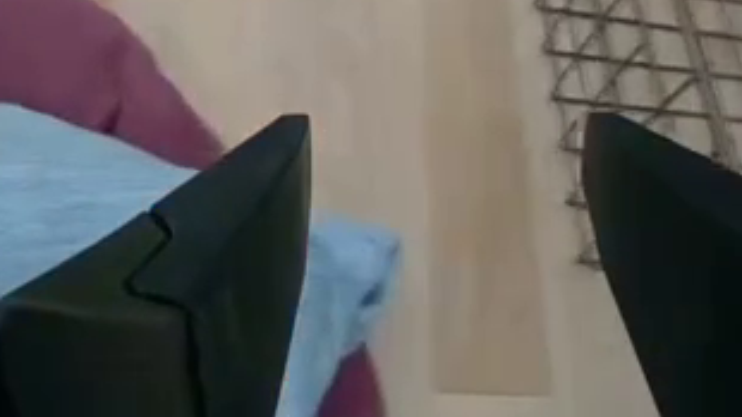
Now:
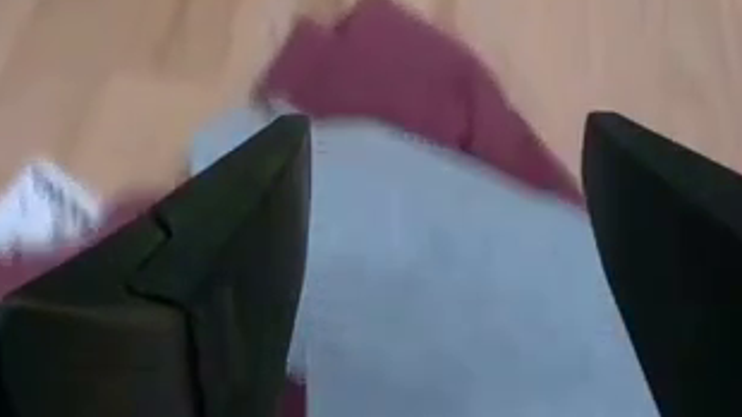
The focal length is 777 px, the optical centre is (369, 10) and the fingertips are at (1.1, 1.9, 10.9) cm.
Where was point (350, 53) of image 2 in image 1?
out of view
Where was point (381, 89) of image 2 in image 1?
[23, 68]
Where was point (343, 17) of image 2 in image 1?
out of view
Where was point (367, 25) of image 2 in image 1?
out of view
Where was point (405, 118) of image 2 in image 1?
[46, 99]
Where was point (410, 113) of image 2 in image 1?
[53, 94]
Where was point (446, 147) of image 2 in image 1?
[88, 128]
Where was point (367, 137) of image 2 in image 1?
out of view
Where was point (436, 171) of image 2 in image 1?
[74, 152]
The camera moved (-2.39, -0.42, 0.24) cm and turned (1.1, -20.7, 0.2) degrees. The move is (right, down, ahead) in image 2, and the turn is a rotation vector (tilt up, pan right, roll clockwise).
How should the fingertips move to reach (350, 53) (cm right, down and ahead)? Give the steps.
Match in image 1: out of view, so can't triangulate
Depth ≈ 31.2 cm
Right of the camera = (x - centre x) * depth / focal length = (350 - 369) * 31.2 / 777 = -0.8 cm
Down from the camera = (y - centre y) * depth / focal length = (53 - 10) * 31.2 / 777 = 1.7 cm
From the fingertips = (right, down, depth) - fingertips = (-0.8, 1.7, 31.2) - (1.1, 1.9, 10.9) = (-1.9, -0.2, 20.3) cm
Would the fingertips close on that exact spot? no
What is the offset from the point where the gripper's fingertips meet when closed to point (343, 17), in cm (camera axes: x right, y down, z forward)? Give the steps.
Match in image 1: out of view, so can't triangulate
Depth ≈ 32.9 cm
Right of the camera = (x - centre x) * depth / focal length = (343 - 369) * 32.9 / 777 = -1.1 cm
Down from the camera = (y - centre y) * depth / focal length = (17 - 10) * 32.9 / 777 = 0.3 cm
From the fingertips = (right, down, depth) - fingertips = (-1.1, 0.3, 32.9) - (1.1, 1.9, 10.9) = (-2.2, -1.6, 22.0) cm
Would the fingertips close on that exact spot? no
